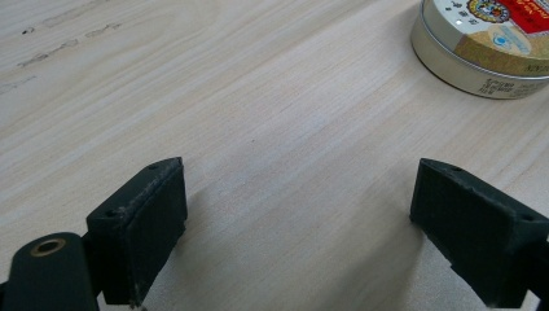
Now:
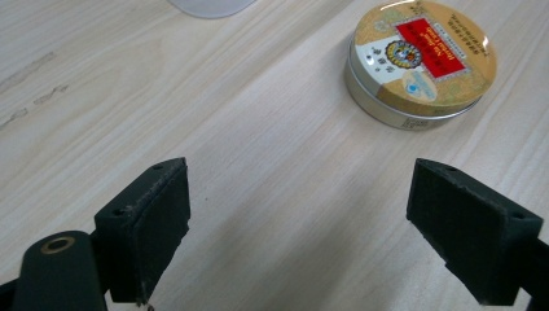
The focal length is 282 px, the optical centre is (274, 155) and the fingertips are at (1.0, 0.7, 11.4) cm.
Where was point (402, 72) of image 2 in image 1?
[488, 26]
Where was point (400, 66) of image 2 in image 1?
[485, 20]
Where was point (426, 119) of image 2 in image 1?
[514, 80]
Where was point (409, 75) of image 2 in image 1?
[497, 29]
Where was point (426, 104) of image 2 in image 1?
[519, 56]
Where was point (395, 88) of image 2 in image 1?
[480, 39]
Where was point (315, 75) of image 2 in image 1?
[378, 37]
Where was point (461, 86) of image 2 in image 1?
out of view
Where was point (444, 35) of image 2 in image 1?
out of view
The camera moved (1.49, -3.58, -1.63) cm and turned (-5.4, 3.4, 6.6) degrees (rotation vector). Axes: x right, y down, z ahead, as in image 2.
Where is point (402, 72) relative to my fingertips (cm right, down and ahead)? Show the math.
Same point in image 1: (488, 26)
Lens distortion: small
With the camera's turn undone = (488, 26) rotated by (5.4, -3.4, -6.6) degrees = (455, -25)
Disparity in y = -25 - 72 = -97 px
Pixels from centre = -25 - 155 = -180 px
Depth = (focal length * move down - pixels from centre * move ahead) / disparity = (282 * (-3.58) - (-180) * (-1.63)) / (-97) = (-1009.56 - 293.4) / (-97) = -1302.96 / (-97) = 13.4 cm
Right of the camera = (x - centre x) * depth / focal length = (402 - 274) * 13.4 / 282 = 6.1 cm
Down from the camera = (y - centre y) * depth / focal length = (72 - 155) * 13.4 / 282 = -3.9 cm
From the fingertips = (right, down, depth) - fingertips = (6.1, -3.9, 13.4) - (1.0, 0.7, 11.4) = (5.1, -4.6, 2.0) cm
Between the fingers? no
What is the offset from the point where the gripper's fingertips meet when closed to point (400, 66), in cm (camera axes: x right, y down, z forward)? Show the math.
Same point in image 1: (485, 20)
Lens distortion: small
With the camera's turn undone = (485, 20) rotated by (5.4, -3.4, -6.6) degrees = (452, -31)
Disparity in y = -31 - 66 = -97 px
Pixels from centre = -31 - 155 = -186 px
Depth = (focal length * move down - pixels from centre * move ahead) / disparity = (282 * (-3.58) - (-186) * (-1.63)) / (-97) = (-1009.56 - 303.18) / (-97) = -1312.74 / (-97) = 13.5 cm
Right of the camera = (x - centre x) * depth / focal length = (400 - 274) * 13.5 / 282 = 6.0 cm
Down from the camera = (y - centre y) * depth / focal length = (66 - 155) * 13.5 / 282 = -4.3 cm
From the fingertips = (right, down, depth) - fingertips = (6.0, -4.3, 13.5) - (1.0, 0.7, 11.4) = (5.0, -5.0, 2.1) cm
Between the fingers? no
